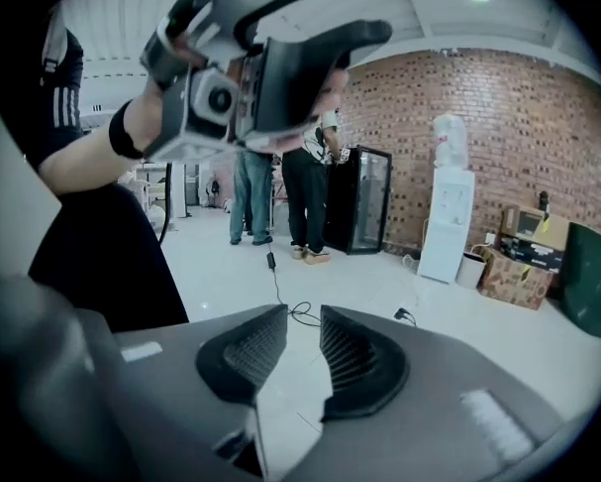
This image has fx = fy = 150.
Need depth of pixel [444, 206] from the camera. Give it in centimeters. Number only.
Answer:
79.3
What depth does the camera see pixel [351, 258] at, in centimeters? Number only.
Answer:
138.2
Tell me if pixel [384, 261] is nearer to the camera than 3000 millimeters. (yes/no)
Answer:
yes
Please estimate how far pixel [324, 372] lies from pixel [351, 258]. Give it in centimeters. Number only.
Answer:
110.0
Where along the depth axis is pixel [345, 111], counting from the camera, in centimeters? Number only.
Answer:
155.3
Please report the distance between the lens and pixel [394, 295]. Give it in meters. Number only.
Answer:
0.803
